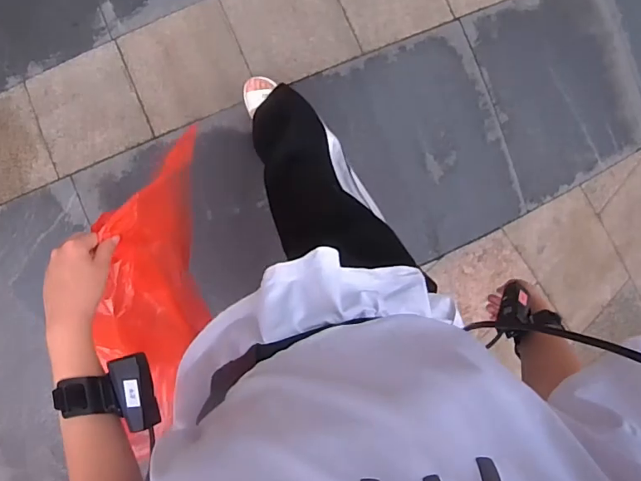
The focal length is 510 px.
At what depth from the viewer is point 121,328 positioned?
614 mm

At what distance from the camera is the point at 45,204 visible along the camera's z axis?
134.8cm

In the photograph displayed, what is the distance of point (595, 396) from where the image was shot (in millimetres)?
300

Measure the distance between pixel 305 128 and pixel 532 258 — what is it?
0.898 m

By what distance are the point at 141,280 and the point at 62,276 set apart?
16.9cm

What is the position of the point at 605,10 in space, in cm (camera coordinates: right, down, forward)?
(106.3, -76.4, 149.4)

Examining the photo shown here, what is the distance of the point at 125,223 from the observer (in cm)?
53.5

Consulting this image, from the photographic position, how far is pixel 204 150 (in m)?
1.316

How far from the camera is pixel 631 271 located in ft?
5.519

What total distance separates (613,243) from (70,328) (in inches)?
69.47

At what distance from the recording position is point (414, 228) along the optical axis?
1.463m

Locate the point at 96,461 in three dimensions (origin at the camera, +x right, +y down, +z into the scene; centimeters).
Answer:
(-18.8, 20.3, 39.4)

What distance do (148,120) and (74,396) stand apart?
41.20 inches

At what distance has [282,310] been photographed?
454 millimetres

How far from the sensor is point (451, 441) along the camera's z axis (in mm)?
236

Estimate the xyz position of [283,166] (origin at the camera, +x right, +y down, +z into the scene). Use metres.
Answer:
(-0.072, -0.147, 1.014)
